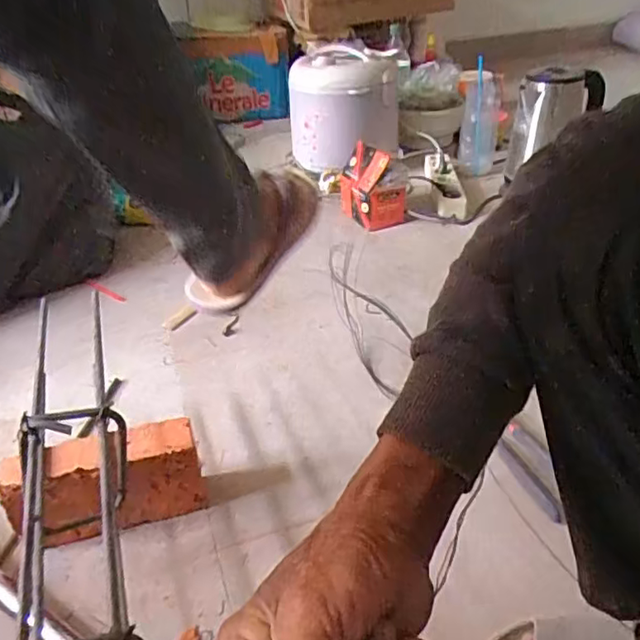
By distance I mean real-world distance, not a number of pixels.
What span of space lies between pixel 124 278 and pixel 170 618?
2.127ft

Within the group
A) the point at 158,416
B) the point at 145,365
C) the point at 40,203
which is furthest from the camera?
the point at 40,203

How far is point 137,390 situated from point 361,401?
30.8 cm

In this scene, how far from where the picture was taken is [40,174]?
37.62 inches

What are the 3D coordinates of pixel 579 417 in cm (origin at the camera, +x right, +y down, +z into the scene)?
(13.5, 5.1, 30.8)

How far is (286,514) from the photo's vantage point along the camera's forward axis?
0.643m

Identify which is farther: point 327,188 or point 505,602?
point 327,188

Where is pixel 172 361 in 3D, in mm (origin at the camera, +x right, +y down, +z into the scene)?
(-215, 61, 862)

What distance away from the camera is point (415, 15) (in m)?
1.751

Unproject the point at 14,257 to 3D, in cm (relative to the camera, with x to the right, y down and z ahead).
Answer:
(-51.5, -10.5, 99.7)

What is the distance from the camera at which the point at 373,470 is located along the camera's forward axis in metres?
0.290

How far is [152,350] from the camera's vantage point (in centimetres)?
89.1

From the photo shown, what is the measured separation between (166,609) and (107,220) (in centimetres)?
68.0

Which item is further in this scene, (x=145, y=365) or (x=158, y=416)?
(x=145, y=365)

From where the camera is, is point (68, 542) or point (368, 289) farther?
point (368, 289)

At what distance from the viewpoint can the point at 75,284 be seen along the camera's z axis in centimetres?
103.6

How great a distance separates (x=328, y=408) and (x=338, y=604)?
0.538 m

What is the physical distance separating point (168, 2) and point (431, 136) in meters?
0.801

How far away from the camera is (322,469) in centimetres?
68.9

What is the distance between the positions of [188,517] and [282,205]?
37.2cm

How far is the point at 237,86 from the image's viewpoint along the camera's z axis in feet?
5.522

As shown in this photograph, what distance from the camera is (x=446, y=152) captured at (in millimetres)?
1434

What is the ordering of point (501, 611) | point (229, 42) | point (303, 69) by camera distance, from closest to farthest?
point (501, 611)
point (303, 69)
point (229, 42)
